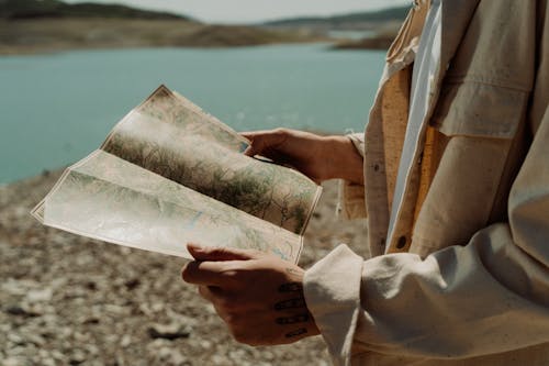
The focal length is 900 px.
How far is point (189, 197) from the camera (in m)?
1.01
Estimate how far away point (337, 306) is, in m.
0.87
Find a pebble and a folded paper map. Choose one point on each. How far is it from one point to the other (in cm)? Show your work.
Pebble: pixel (168, 331), depth ≈ 219.4 cm
Folded paper map: pixel (181, 187), depth ≈ 103.0 cm
Difference across the image ≈ 38.9 cm
Depth difference = 219.4 - 103.0 = 116.4 cm
Straight-line distance = sqrt(difference across the image^2 + depth difference^2) = sqrt(38.9^2 + 116.4^2) = 122.7 cm
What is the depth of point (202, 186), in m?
1.04
